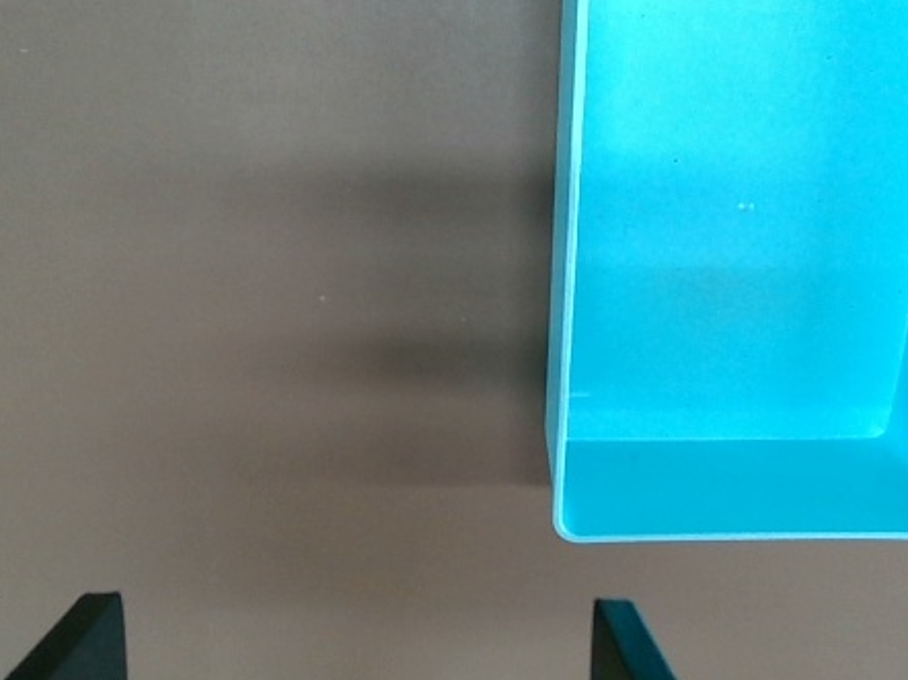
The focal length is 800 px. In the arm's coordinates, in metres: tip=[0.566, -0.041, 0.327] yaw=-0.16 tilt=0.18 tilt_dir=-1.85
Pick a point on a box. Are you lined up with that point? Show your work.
Box: at (742, 496)
Spot straight below the gripper: (404, 272)
Gap right in the image ≈ 0.191 m
Gap up in the image ≈ -0.119 m
Image right, in the arm's axes = (cos(yaw), sin(yaw)) = (cos(-0.16), sin(-0.16)) = (0.987, -0.159)
Image up, in the arm's axes = (-sin(yaw), cos(yaw)) = (0.159, 0.987)
Move = gap right · image right + gap up · image up = 0.191 · (0.987, -0.159) + (-0.119) · (0.159, 0.987) = (0.170, -0.148) m
New position = tip + move = (0.566, -0.041) + (0.170, -0.148) = (0.736, -0.189) m
Length of the move = √(0.170² + (-0.148)²) = 0.225 m
Lined up (within 0.02 m)? 0.225 ≥ 0.02, so no
